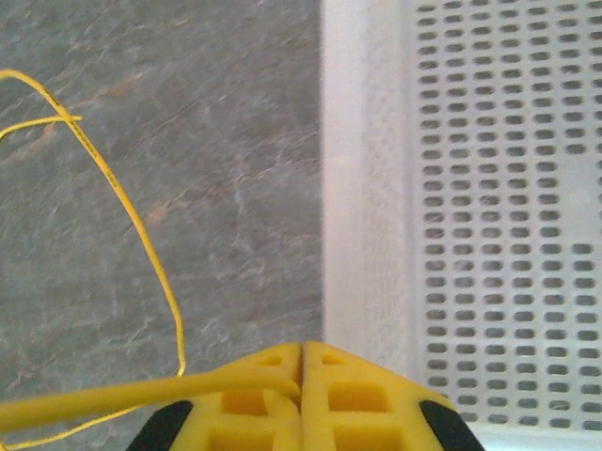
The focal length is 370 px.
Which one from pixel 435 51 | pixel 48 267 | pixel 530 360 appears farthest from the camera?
pixel 48 267

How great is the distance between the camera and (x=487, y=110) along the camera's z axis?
0.217 m

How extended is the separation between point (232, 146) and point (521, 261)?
19.2cm

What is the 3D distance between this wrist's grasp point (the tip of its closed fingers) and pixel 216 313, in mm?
161

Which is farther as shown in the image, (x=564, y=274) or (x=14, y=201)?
(x=14, y=201)

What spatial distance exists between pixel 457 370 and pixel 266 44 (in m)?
0.240

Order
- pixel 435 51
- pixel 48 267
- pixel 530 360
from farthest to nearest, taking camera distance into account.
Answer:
1. pixel 48 267
2. pixel 435 51
3. pixel 530 360

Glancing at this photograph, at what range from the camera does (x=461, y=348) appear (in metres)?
0.210

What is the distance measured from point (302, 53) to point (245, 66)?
0.134 ft

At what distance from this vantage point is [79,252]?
0.262 meters

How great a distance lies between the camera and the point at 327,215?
127mm

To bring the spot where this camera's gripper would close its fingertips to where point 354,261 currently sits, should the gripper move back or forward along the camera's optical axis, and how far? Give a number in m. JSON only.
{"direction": "forward", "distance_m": 0.035}

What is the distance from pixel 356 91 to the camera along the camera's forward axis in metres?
0.139

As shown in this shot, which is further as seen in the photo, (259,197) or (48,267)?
(48,267)

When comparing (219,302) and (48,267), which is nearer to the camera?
(219,302)

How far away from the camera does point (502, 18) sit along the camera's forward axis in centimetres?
22.1

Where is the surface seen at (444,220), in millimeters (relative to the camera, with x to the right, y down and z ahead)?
(82, -1, 216)

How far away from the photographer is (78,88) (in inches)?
10.82

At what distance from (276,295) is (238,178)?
82 mm

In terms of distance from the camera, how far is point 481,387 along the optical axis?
0.205m

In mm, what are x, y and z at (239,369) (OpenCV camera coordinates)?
(-14, 31, 76)

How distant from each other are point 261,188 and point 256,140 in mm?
33

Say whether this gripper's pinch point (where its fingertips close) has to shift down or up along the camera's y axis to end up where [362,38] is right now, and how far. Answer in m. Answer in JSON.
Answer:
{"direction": "up", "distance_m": 0.112}

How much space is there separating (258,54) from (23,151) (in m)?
0.194

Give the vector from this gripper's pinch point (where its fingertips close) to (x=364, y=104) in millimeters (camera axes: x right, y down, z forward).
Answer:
(24, -83, 55)

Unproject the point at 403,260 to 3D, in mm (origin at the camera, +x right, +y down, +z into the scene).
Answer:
(58, 23, 217)

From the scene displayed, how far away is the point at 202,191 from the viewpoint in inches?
9.86
